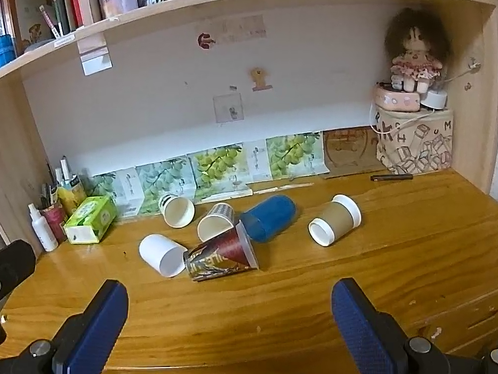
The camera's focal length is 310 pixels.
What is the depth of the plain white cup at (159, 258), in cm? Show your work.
Real span: about 6.1 cm
Edges: (154, 269), (170, 239)
Span in the image = sqrt((170 - 154)^2 + (269 - 239)^2) = 34 px
Depth = focal length * real span / span in the image = 310 * 6.1 / 34 = 55.6 cm
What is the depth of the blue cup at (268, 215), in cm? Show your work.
Real span: about 6.9 cm
Edges: (261, 202), (279, 233)
Span in the image = sqrt((279 - 261)^2 + (233 - 202)^2) = 36 px
Depth = focal length * real span / span in the image = 310 * 6.9 / 36 = 59.4 cm
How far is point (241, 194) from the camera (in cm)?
76.1
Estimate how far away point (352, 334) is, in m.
0.093
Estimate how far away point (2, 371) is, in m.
0.063
